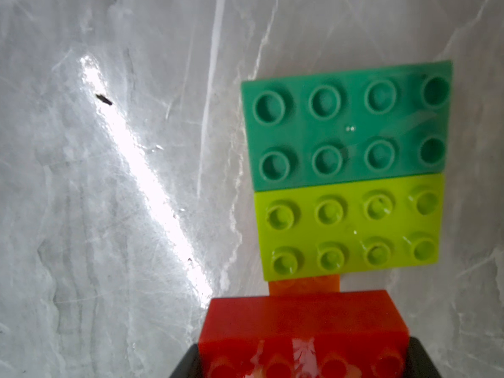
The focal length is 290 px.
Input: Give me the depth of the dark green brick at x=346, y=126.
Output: roughly 3.4 in
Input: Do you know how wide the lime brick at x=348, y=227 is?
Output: roughly 1.2 in
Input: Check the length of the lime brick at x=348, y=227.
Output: roughly 2.5 in
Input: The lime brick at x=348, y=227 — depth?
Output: roughly 3.8 in
